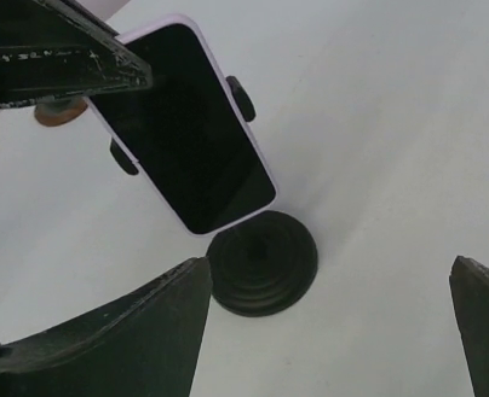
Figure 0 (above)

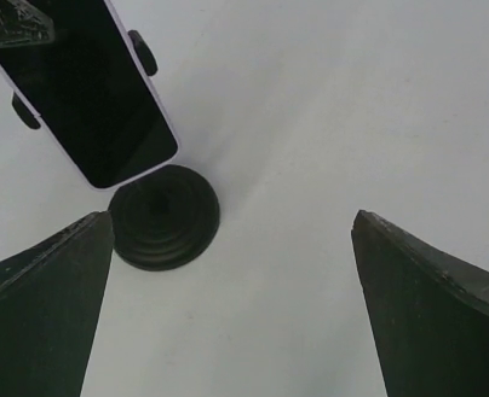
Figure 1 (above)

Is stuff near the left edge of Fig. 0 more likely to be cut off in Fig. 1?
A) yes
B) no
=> A) yes
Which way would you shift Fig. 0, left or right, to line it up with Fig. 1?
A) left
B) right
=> A) left
